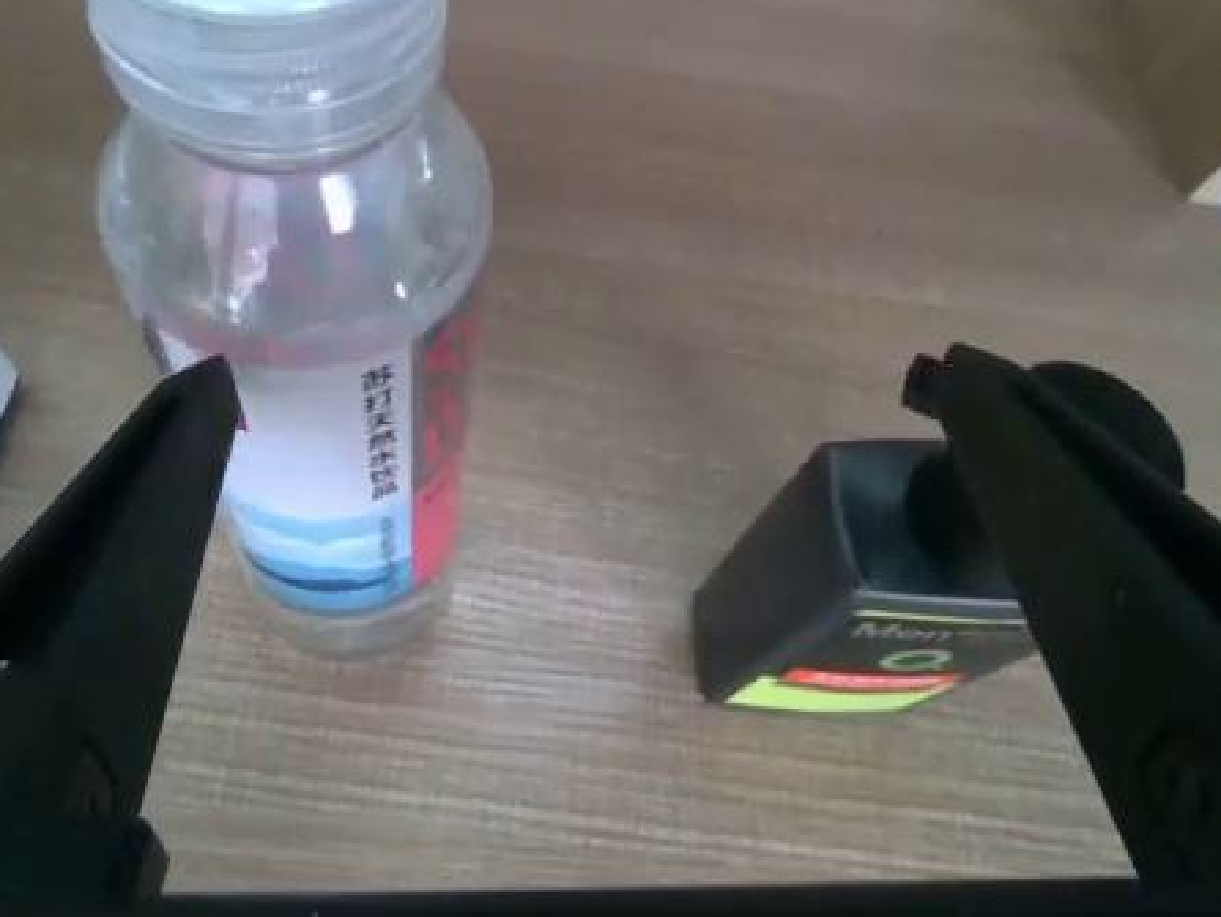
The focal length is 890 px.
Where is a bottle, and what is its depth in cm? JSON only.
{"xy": [299, 349], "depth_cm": 11.6}
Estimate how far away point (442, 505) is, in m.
0.180
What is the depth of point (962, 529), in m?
0.164
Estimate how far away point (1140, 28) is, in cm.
41.2
